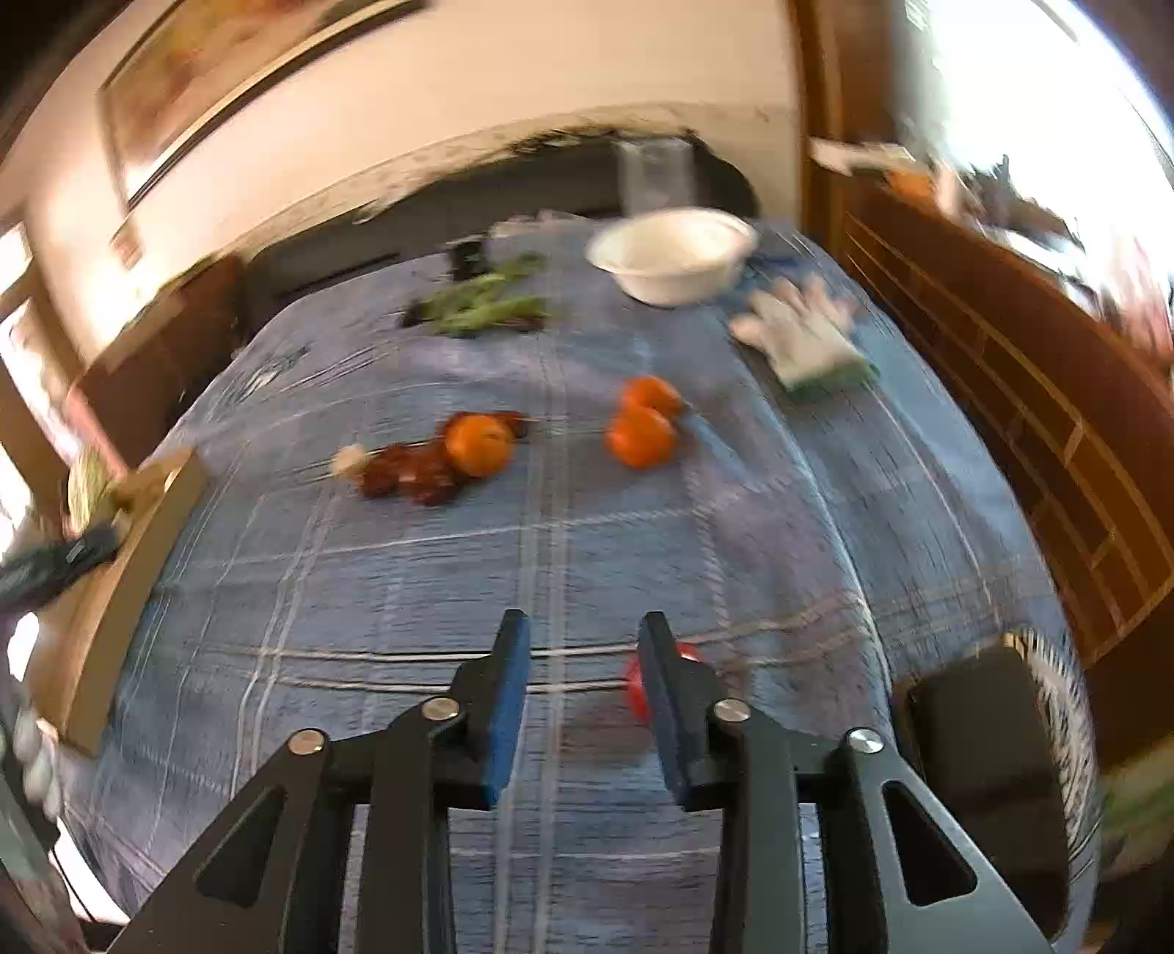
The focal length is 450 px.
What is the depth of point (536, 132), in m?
1.11
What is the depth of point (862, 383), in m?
0.25
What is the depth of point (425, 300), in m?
0.45
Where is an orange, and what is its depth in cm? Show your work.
Pixel: (642, 439)
Endpoints: (612, 420), (671, 456)
Apparent span = sqrt((671 - 612)^2 + (456 - 420)^2) = 69 px
Real span: about 3.7 cm
Depth = focal length * real span / apparent span = 450 * 3.7 / 69 = 24.1 cm
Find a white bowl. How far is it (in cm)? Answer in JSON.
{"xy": [670, 256], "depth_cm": 40.4}
